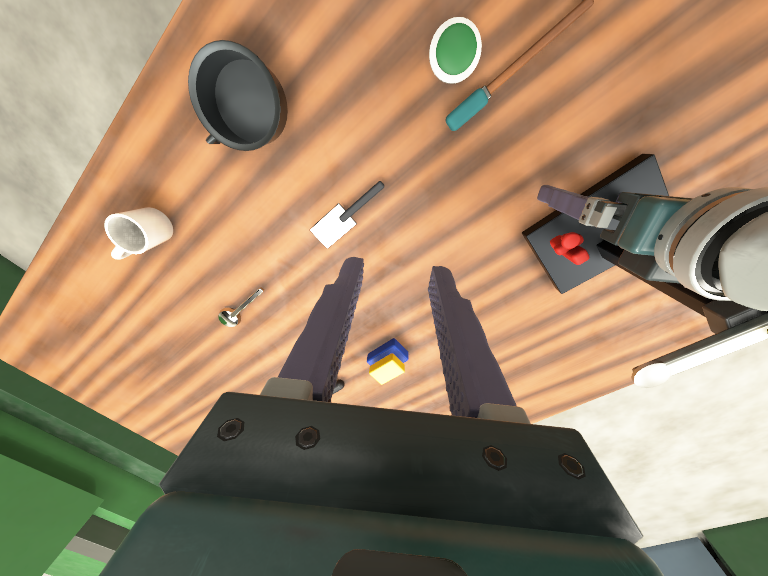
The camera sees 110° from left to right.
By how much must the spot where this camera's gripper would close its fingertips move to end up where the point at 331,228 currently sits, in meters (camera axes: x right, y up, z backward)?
(-0.080, 0.073, -0.205)

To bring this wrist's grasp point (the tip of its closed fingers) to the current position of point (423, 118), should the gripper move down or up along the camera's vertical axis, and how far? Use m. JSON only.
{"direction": "up", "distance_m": 0.184}

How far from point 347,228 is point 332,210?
3.0 centimetres

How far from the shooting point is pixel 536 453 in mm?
55

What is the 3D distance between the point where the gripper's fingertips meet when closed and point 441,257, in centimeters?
23.5

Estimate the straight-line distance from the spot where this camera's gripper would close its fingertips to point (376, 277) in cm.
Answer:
24.2

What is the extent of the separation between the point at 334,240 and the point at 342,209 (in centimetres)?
4.5

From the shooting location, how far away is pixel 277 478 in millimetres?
47

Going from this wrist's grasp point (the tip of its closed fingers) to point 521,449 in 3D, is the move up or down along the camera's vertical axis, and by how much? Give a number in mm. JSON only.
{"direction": "down", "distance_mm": 41}

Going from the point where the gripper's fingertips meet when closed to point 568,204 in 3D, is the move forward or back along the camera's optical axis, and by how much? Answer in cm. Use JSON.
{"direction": "forward", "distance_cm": 9.3}

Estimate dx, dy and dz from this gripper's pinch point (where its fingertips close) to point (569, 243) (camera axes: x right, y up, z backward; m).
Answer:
(0.166, 0.033, -0.088)

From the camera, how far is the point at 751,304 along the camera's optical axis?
161 mm

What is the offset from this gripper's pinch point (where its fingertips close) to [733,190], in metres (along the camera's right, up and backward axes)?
(0.210, 0.052, -0.002)

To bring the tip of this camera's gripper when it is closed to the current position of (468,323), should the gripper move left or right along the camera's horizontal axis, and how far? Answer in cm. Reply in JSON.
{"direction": "right", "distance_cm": 2.7}

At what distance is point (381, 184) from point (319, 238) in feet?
0.374

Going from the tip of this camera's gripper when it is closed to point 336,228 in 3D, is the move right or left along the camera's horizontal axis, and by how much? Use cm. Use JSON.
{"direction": "left", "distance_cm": 7.3}

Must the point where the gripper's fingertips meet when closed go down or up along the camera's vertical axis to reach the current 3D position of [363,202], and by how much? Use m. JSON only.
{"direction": "up", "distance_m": 0.100}

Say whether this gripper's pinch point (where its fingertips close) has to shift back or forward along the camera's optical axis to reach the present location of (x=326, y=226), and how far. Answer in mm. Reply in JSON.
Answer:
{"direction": "forward", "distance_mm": 204}

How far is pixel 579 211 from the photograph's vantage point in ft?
0.799

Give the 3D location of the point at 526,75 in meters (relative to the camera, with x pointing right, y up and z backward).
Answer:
(0.150, 0.224, -0.287)
